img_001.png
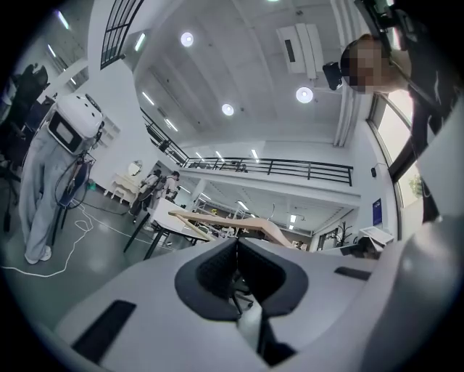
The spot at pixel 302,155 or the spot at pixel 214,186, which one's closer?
The nearer to the camera, of the spot at pixel 214,186 and the spot at pixel 302,155, is the spot at pixel 302,155.
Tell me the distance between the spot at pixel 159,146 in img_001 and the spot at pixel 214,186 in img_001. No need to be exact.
distance from the spot at pixel 159,146 in img_001 to the spot at pixel 214,186 in img_001 is roughly 3.8 metres
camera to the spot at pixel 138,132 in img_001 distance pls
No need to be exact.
The z-distance from the camera to the spot at pixel 138,132 in img_001 is 2.8 metres.
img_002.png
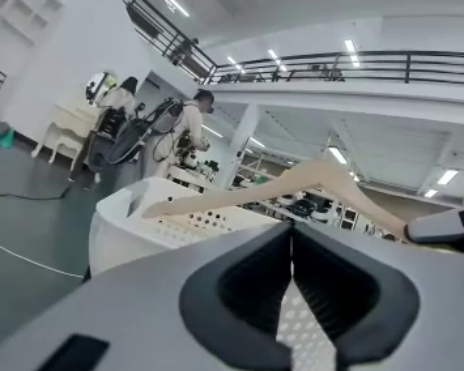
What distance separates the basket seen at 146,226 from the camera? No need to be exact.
The camera is separated from the basket seen at 146,226 by 0.4 metres.
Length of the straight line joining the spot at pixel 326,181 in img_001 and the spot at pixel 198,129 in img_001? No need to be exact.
As the crow flies, the spot at pixel 326,181 in img_001 to the spot at pixel 198,129 in img_001 is 7.8 metres.
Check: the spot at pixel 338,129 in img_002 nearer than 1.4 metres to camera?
No.
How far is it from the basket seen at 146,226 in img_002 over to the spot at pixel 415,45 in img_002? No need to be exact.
The actual distance between the basket seen at 146,226 in img_002 and the spot at pixel 415,45 in img_002 is close to 4.3 metres.
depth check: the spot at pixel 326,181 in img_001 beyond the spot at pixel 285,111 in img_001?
No.
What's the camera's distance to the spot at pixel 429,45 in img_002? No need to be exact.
The camera is separated from the spot at pixel 429,45 in img_002 by 1.7 metres.
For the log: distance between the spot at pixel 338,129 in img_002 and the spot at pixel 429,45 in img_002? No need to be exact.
Measured point to point, the spot at pixel 338,129 in img_002 and the spot at pixel 429,45 in img_002 are 2.4 metres apart.
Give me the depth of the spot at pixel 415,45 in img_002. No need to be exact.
The spot at pixel 415,45 in img_002 sits 1.8 metres from the camera.
